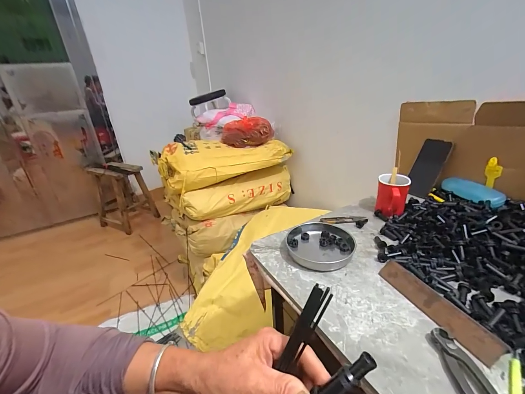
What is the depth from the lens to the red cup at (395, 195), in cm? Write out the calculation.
Opposite edges: (389, 173), (389, 216)
Real size across the view ≈ 11.1 cm
Size in pixels = 216 − 173 = 43 px
Focal length ≈ 250 px
Depth = focal length × real size ÷ size in pixels = 250 × 11.1 ÷ 43 = 64.5 cm
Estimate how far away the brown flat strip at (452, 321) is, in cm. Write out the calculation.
Opposite edges: (386, 263), (499, 357)
Real size across the view ≈ 22.7 cm
Size in pixels = √((499 − 386)² + (357 − 263)²) = 147 px
Depth = focal length × real size ÷ size in pixels = 250 × 22.7 ÷ 147 = 38.6 cm
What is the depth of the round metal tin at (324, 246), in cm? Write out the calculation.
Opposite edges: (286, 246), (356, 246)
Real size across the view ≈ 15.0 cm
Size in pixels = 356 − 286 = 70 px
Depth = focal length × real size ÷ size in pixels = 250 × 15.0 ÷ 70 = 53.6 cm
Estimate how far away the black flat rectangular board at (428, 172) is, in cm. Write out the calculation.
Opposite edges: (441, 140), (413, 195)
Real size across the view ≈ 18.7 cm
Size in pixels = √((441 − 413)² + (195 − 140)²) = 62 px
Depth = focal length × real size ÷ size in pixels = 250 × 18.7 ÷ 62 = 75.4 cm
